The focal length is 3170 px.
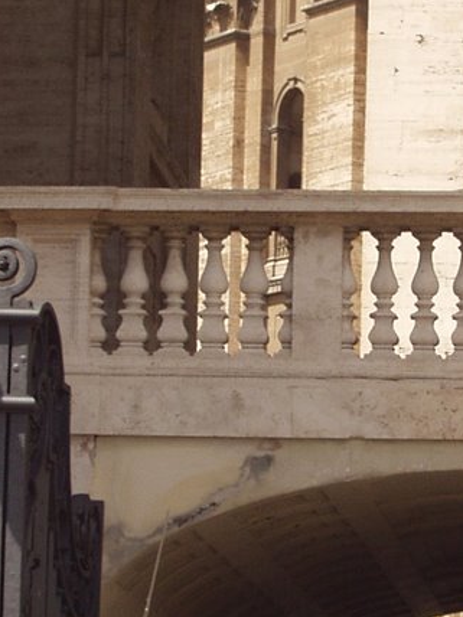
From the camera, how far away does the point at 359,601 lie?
1981 cm

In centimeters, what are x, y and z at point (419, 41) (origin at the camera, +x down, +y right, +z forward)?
(-288, 202, 3420)

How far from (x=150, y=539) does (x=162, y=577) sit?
0.78 m

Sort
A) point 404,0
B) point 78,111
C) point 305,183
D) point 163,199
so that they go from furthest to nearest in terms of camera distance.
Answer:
point 305,183 > point 404,0 > point 78,111 > point 163,199

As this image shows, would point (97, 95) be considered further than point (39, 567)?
Yes

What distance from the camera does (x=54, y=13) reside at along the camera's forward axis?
1836 cm

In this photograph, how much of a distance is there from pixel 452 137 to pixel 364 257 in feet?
11.2

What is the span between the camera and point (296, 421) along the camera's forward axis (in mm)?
14480

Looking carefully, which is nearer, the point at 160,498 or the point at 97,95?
the point at 160,498

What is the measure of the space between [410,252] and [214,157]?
2650 centimetres

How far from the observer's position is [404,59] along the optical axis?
112 ft

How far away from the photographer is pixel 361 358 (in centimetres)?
1458

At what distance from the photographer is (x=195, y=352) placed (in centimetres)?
1505

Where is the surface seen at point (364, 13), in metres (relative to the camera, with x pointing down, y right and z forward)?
(-4.63, 2.09, 49.93)

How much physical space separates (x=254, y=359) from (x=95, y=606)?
4.93 feet

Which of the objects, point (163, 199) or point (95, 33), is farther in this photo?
point (95, 33)

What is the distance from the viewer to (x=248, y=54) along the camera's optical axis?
175 ft

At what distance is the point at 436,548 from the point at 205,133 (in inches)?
1429

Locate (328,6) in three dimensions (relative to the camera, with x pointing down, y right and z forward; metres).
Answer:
(-4.80, 1.54, 50.51)

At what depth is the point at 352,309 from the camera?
15.0 meters

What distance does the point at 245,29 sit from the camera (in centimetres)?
5347

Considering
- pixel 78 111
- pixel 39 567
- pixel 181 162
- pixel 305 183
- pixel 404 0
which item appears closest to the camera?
pixel 39 567

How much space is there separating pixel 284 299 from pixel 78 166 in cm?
332
